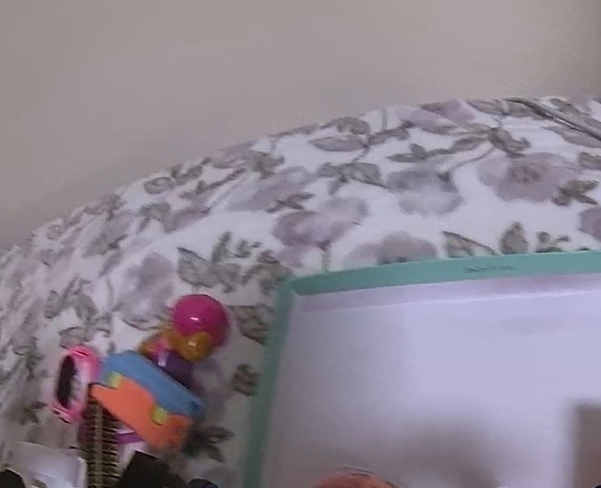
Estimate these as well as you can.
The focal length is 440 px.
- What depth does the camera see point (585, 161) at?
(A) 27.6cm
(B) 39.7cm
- A
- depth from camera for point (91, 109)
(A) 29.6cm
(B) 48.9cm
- B
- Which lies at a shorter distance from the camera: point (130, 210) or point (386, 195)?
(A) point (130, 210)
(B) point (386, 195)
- B
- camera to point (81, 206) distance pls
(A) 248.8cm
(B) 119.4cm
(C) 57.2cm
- C
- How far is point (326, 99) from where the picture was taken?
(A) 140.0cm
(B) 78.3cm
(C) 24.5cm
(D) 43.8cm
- D
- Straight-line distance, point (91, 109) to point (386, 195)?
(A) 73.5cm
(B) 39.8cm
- B
